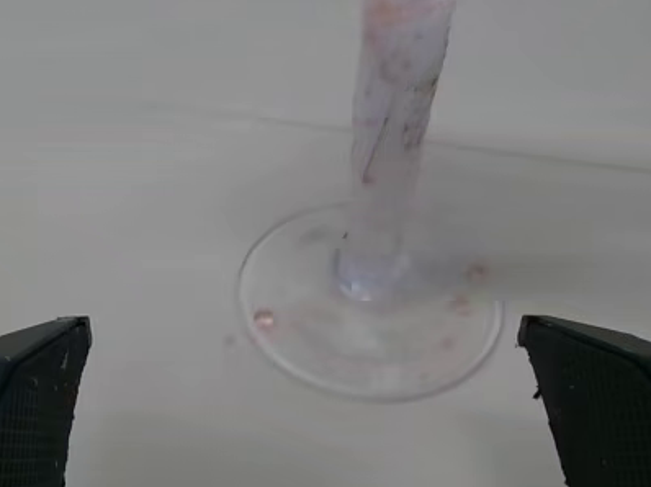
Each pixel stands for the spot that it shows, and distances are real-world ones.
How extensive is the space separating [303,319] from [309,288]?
0.037ft

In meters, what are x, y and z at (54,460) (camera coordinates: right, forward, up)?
(-0.035, 0.078, -0.028)

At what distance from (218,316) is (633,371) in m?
0.111

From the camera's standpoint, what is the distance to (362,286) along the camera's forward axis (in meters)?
0.174

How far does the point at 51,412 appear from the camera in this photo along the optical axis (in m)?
0.078

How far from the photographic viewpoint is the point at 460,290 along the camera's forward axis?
0.600ft

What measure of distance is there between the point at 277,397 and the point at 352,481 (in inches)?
1.14

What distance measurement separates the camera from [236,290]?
0.581ft

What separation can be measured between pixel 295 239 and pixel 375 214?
4.6 centimetres

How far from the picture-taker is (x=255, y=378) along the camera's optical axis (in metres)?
0.156

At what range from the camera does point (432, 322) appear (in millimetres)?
174

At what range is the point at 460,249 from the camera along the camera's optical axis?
0.637 ft

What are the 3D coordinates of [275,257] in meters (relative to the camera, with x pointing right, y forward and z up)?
(-0.015, 0.187, -0.004)

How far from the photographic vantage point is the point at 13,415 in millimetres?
66

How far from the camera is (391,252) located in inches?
6.51

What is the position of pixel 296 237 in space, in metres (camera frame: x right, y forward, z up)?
(-0.009, 0.193, 0.001)
